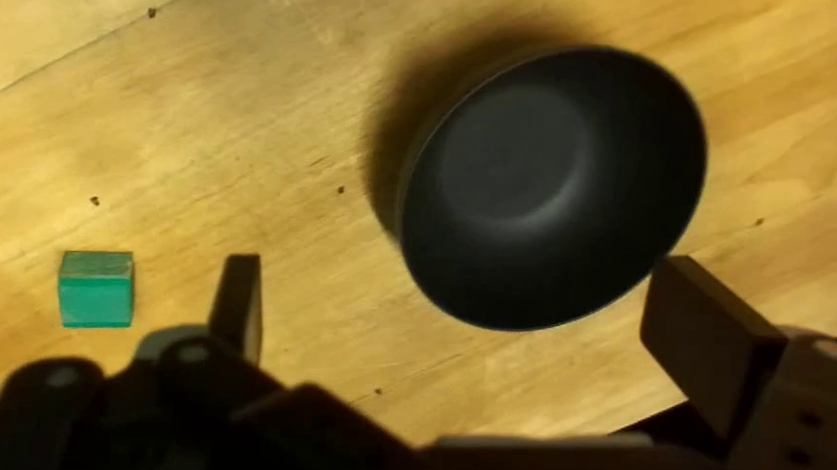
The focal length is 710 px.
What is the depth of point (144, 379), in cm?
11.3
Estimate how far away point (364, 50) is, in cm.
38.9
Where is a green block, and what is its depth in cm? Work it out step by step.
Position in the image: (96, 292)
Endpoints: (58, 290), (133, 290)
Apparent size = 133 - 58 = 75 px
Real size: about 4.3 cm
Distance = focal length * real size / apparent size = 710 * 4.3 / 75 = 40.7 cm
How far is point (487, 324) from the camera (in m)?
0.420
